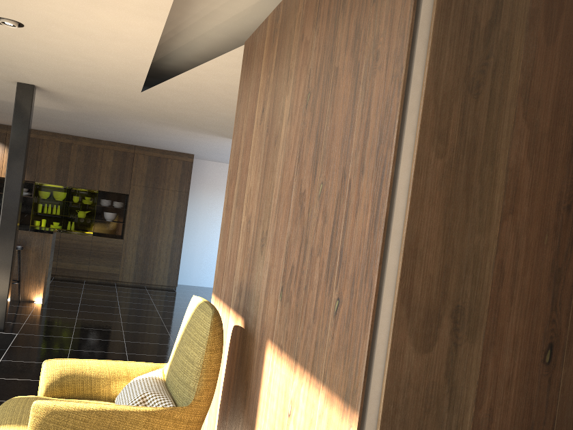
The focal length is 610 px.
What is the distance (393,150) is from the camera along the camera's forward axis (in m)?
1.73

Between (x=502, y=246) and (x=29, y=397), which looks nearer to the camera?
(x=502, y=246)

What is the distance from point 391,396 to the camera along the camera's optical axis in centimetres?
173

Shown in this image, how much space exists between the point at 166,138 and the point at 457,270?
8542 mm

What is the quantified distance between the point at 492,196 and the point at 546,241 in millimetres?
236

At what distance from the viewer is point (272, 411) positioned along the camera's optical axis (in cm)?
246

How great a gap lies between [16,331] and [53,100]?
2.85 m

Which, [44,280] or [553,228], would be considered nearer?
[553,228]

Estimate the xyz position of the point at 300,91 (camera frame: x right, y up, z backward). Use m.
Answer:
(0.06, 0.54, -2.66)

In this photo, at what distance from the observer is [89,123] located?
9.26m

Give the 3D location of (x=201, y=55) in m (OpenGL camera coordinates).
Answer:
(-0.80, 1.50, -5.71)

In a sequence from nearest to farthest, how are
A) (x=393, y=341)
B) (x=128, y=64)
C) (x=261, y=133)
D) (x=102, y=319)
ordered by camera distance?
(x=393, y=341) < (x=261, y=133) < (x=128, y=64) < (x=102, y=319)

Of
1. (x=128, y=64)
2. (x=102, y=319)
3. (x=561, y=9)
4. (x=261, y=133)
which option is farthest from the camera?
(x=102, y=319)

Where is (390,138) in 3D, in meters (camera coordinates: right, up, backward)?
(0.30, 0.22, -1.76)

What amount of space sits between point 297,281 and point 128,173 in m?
9.76

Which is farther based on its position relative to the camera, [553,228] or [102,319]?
[102,319]

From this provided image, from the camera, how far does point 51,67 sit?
5566 mm

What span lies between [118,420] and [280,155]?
1372 millimetres

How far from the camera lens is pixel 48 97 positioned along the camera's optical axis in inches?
285

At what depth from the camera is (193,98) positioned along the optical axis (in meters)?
6.18

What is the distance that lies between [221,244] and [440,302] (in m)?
2.29

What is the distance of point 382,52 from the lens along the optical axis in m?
1.89

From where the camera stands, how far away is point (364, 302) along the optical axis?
177 centimetres
